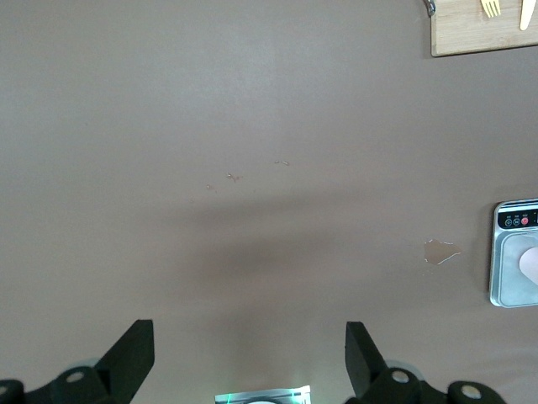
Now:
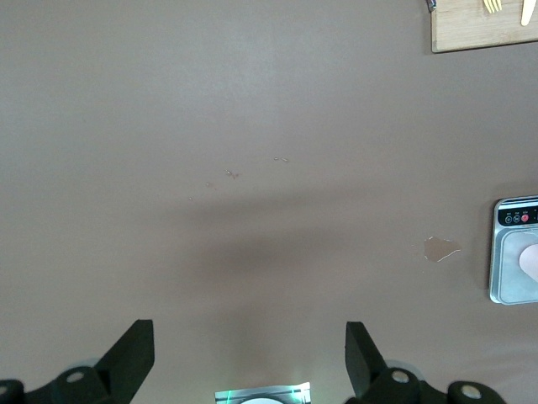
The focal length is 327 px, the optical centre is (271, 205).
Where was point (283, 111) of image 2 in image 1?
[284, 114]
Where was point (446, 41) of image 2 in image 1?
[446, 45]
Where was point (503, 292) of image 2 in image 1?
[504, 295]
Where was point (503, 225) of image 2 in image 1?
[502, 228]
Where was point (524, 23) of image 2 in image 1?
[523, 27]
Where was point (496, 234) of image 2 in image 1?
[496, 237]
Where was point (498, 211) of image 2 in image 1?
[497, 214]
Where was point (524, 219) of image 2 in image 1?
[523, 222]
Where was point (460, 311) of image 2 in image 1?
[460, 314]
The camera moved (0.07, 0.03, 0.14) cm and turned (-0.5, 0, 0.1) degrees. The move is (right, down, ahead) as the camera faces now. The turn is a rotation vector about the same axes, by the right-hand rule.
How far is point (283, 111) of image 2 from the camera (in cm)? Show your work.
In image 1: (284, 114)
Lens distortion: small
Corrected for the turn = (284, 114) rotated by (0.5, 0, -0.1) degrees = (284, 111)
Disparity in x = 284 - 283 = 1 px, too small to triangulate
Depth by eye ≈ 53.0 cm
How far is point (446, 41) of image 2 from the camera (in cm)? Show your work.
In image 1: (446, 45)
Lens distortion: small
Corrected for the turn = (446, 45) rotated by (0.5, 0, -0.1) degrees = (446, 41)
Disparity in x = 446 - 446 = 0 px, too small to triangulate
Depth by eye ≈ 50.5 cm
